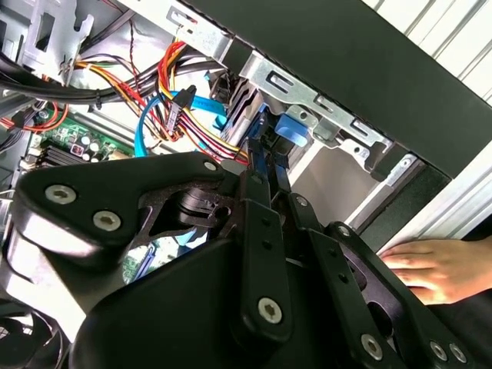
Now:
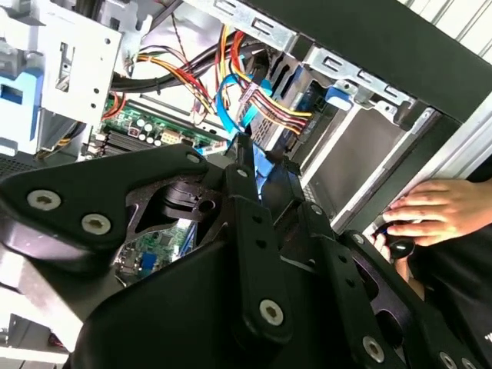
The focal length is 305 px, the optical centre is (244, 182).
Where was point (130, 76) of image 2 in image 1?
[65, 84]
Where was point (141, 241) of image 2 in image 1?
hidden
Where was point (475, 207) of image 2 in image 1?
[468, 274]
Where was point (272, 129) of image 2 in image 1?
hidden
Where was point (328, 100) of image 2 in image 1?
[278, 131]
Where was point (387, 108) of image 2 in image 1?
[356, 150]
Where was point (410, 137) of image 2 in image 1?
[384, 190]
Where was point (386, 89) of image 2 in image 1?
[353, 124]
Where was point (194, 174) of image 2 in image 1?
on the gripper
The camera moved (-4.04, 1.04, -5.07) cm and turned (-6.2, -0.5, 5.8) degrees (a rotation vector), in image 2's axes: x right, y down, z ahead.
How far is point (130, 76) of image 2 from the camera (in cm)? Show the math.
Match in image 1: (65, 84)
Lens distortion: small
With the camera's turn undone = (65, 84) rotated by (6.2, 0.5, -5.8) degrees = (51, 66)
Shift in x = 51 − 130 = -79 px
Pixels from centre = 51 − 244 = -193 px
Depth = (focal length × move right − pixels from centre × move ahead) / shift = (305 × (-4.04) − (-193) × (-5.07)) / (-79) = (-1232.2 − 978.51) / (-79) = -2210.71 / (-79) = 28.0 cm
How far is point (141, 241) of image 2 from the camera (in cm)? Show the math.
Match in image 1: hidden, so can't triangulate
Depth ≈ 45.6 cm
